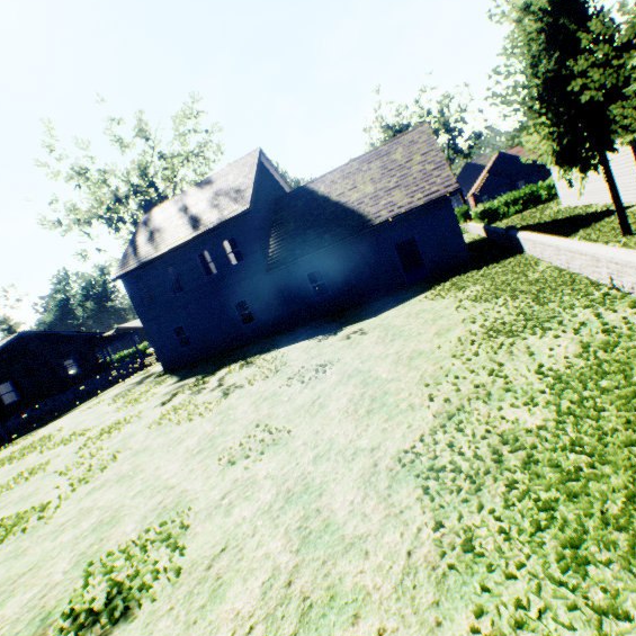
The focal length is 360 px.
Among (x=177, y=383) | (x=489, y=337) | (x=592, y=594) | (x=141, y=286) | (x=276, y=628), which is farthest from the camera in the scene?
(x=141, y=286)

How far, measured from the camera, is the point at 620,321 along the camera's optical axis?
5.94m

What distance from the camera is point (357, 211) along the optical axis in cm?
1898

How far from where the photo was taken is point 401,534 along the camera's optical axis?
363cm

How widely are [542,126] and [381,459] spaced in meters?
10.6

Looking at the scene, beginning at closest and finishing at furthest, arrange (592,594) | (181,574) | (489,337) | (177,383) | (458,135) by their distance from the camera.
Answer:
1. (592,594)
2. (181,574)
3. (489,337)
4. (177,383)
5. (458,135)

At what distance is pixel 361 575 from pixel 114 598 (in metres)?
3.23

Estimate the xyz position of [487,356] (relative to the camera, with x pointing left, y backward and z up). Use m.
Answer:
(-3.10, -6.61, -0.69)

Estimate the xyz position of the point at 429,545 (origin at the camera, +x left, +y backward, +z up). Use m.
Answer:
(-1.02, -3.38, -2.09)

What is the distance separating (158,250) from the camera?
2229 centimetres

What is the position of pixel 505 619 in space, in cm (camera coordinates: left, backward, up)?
(-131, -257, -209)

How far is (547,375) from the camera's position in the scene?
523cm

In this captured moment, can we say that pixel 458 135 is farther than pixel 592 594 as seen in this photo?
Yes

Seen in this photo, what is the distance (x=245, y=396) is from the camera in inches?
418

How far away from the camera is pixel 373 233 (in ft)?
59.2

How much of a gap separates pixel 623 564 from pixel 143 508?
6662 millimetres

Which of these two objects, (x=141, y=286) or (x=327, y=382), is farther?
(x=141, y=286)

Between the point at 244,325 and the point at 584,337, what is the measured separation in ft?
59.1

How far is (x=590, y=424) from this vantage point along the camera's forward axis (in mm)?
3849

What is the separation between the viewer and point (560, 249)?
9.70 metres

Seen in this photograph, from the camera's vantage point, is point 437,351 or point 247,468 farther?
point 437,351

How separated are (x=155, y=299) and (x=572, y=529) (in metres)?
23.9

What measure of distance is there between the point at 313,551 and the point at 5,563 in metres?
6.43
